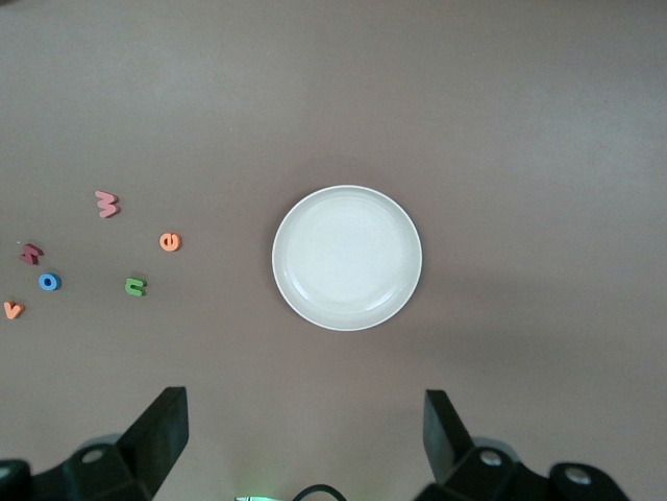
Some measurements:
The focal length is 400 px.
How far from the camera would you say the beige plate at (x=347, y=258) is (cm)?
55.4 cm
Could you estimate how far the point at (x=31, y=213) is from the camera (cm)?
55.0 cm
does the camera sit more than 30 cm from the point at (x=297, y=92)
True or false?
true
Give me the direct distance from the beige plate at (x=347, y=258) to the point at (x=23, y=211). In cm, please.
45.0 cm
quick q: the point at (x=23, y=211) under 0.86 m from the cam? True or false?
true
